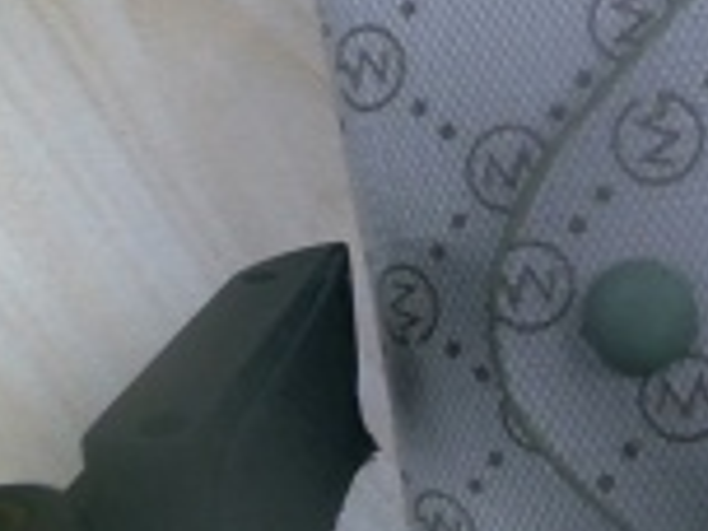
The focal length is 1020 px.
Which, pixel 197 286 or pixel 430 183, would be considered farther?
pixel 197 286

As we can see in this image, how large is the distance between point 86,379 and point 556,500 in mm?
70

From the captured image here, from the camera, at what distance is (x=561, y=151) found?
0.09 m

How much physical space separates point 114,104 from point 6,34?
1.7 cm

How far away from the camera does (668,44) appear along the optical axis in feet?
0.29

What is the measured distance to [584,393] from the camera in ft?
0.30

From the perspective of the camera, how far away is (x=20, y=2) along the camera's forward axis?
14.1 cm

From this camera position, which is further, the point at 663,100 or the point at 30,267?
the point at 30,267

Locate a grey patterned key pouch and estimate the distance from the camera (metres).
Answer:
[701,156], 0.088 metres

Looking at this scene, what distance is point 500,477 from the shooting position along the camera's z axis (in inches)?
4.08

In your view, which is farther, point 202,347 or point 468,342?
point 468,342

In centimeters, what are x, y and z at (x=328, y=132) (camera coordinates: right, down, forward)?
(-0.3, -1.6, 12.9)

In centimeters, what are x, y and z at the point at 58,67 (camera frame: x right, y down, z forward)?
(-3.6, -2.5, 14.0)

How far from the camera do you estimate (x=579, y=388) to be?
0.09 m

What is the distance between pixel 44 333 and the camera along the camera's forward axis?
0.15 metres

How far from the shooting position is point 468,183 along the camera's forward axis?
0.330 ft

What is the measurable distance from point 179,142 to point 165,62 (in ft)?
0.03

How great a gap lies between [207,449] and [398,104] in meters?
0.05
